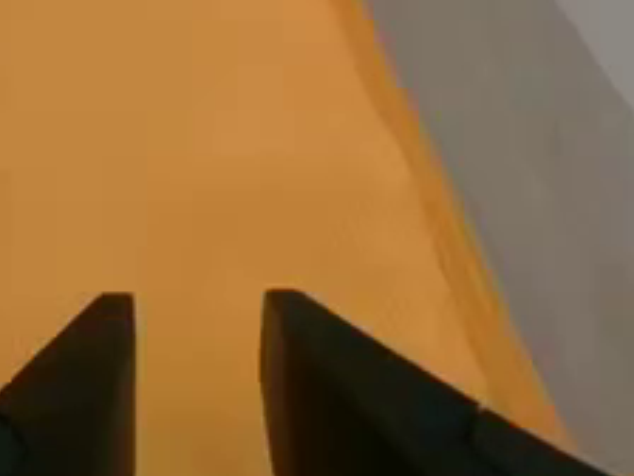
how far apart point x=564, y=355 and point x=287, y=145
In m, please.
Straight line: 0.059 meters.
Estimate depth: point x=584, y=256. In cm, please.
About 18.5 centimeters from the camera.
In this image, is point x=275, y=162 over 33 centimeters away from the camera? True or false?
False.
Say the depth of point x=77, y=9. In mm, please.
172 millimeters or so.
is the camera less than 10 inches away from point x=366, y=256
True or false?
True.
